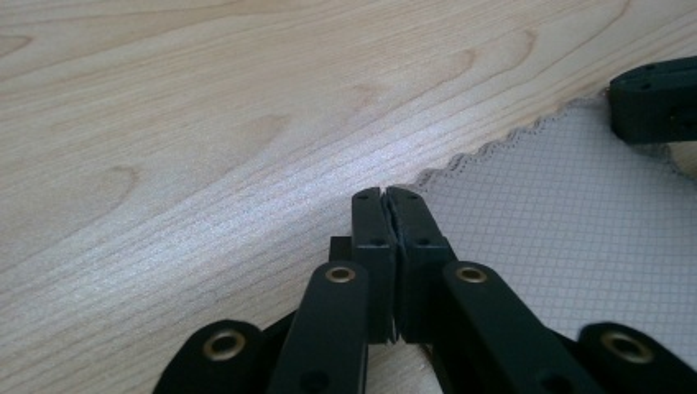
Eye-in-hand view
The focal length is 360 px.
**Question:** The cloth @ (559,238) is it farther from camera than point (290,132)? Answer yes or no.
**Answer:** no

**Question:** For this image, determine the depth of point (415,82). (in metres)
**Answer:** 0.138

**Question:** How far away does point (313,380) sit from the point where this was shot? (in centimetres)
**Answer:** 5.0

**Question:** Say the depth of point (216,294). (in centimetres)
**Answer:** 10.1

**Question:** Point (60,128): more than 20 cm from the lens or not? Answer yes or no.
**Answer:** no

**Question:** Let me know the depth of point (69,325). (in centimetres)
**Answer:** 9.4

